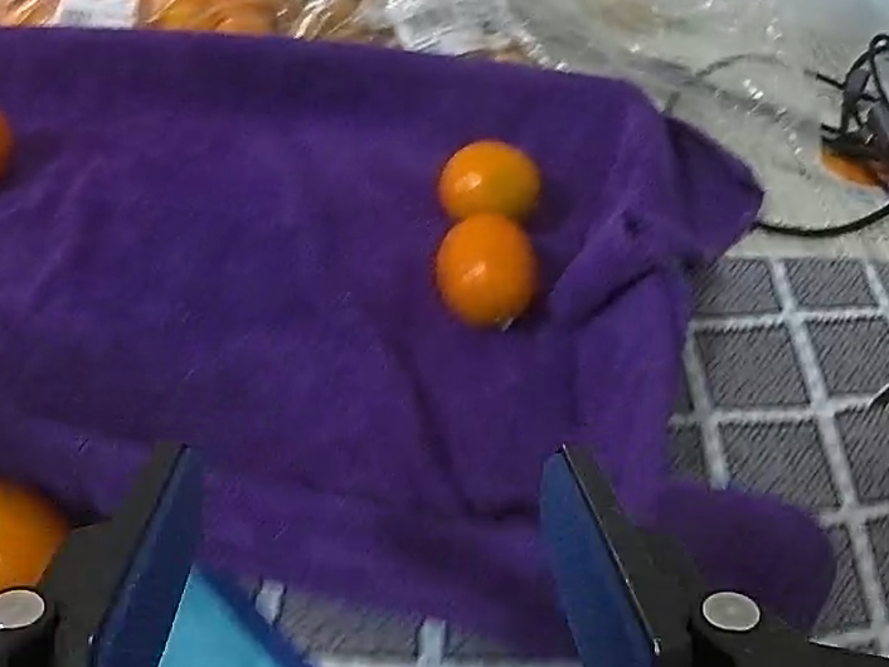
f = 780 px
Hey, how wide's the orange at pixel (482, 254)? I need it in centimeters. Approx. 3.1 centimeters
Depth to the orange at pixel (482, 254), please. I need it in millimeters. Approx. 237 millimeters
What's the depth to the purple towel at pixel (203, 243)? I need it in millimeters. Approx. 276 millimeters
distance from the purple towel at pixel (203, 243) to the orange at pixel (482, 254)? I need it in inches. Approx. 4.0 inches
